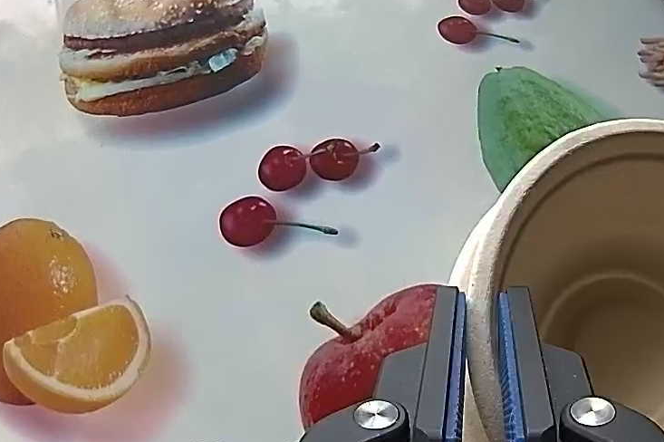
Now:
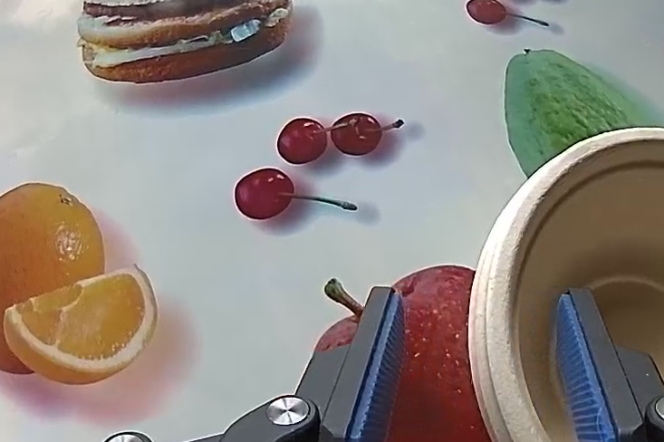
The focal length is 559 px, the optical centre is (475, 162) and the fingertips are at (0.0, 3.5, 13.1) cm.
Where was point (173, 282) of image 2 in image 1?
[164, 310]
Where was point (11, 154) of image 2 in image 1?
[1, 190]
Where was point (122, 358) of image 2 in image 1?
[120, 386]
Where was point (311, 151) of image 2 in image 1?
[291, 178]
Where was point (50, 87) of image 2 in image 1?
[35, 121]
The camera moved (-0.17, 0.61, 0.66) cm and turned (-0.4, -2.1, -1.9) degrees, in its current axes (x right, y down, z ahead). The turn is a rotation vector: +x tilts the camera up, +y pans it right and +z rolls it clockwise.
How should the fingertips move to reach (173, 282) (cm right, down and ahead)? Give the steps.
In image 1: (164, 310)
Lens distortion: too large to triangulate
Estimated depth ≈ 15.4 cm
Right of the camera ≈ -9.5 cm
Down from the camera ≈ 3.7 cm
Offset = (right, down, depth) - fingertips = (-9.5, 3.7, 15.4) - (0.0, 3.5, 13.1) = (-9.5, 0.2, 2.3) cm
Is that point where the fingertips would close? no
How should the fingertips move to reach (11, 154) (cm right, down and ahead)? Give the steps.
In image 1: (1, 190)
Lens distortion: too large to triangulate
Estimated depth ≈ 14.9 cm
Right of the camera ≈ -16.7 cm
Down from the camera ≈ -0.3 cm
Offset = (right, down, depth) - fingertips = (-16.7, -0.3, 14.9) - (0.0, 3.5, 13.1) = (-16.7, -3.8, 1.8) cm
Is that point where the fingertips would close? no
